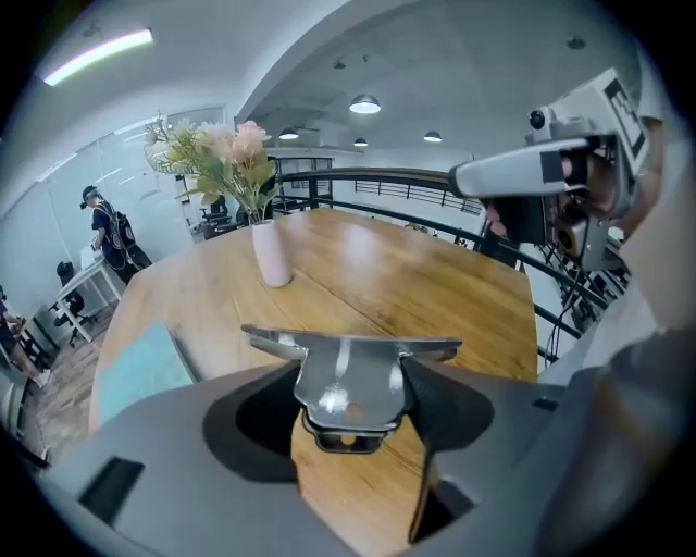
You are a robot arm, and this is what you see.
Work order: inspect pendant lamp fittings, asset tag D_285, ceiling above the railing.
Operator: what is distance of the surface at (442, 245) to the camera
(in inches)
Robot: 19.2
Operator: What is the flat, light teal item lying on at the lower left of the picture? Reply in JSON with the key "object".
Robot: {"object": "wooden table"}
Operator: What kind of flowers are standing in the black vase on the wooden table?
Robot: The vase on the table is pale pink or white rather than black, and it holds pale pink flowers with greenery.
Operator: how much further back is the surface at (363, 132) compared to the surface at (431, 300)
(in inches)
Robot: 148.8
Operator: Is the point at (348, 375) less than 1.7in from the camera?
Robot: No.
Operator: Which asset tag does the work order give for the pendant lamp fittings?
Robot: The work order gives the asset tag D_285.
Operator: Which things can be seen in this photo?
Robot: In view are a wooden table, a vase of flowers, a light teal flat object, a gripper, a black railing, hanging lamps, desks, chairs and people in the background.
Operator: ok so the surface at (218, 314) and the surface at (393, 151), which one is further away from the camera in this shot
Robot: surface at (393, 151)
